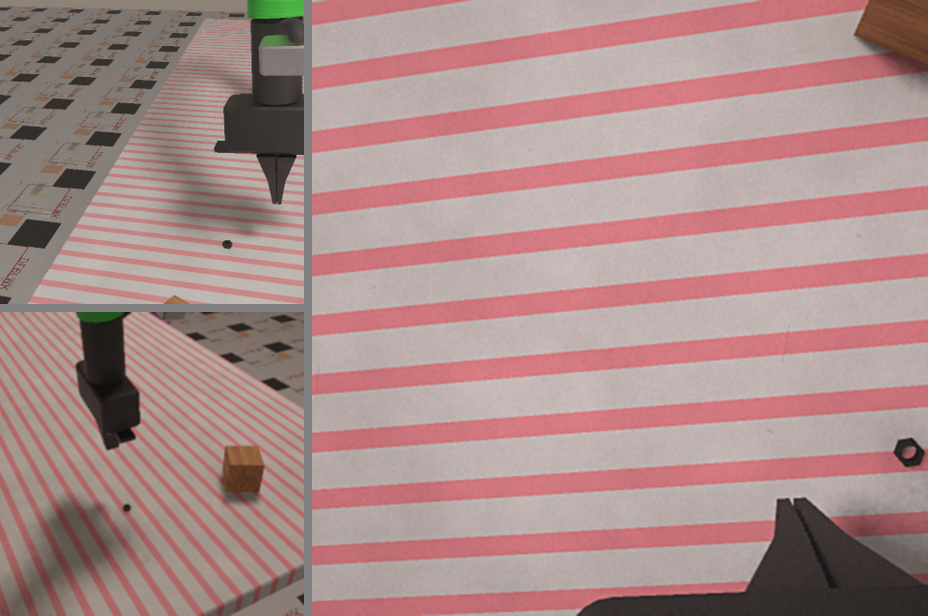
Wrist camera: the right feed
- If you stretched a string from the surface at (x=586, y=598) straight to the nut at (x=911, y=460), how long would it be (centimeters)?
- 14.8 centimeters
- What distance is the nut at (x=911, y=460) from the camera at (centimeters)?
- 21.5 centimeters
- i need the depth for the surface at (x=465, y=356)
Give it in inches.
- 10.1 inches
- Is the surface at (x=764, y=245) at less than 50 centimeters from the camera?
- yes
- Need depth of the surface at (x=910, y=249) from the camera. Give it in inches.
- 8.3 inches
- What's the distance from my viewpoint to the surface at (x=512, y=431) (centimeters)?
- 25.4 centimeters
